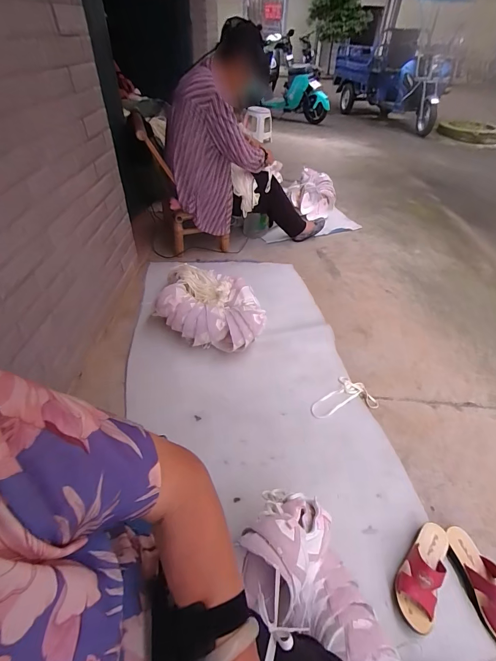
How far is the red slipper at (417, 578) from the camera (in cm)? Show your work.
Edge pixels: (436, 523), (410, 627)
True span across the view ≈ 24.7 cm
Span in the image = √((436 - 410)² + (627 - 523)²) = 107 px
Focal length ≈ 330 px
Distance = focal length × true span / span in the image = 330 × 24.7 / 107 = 76.2 cm
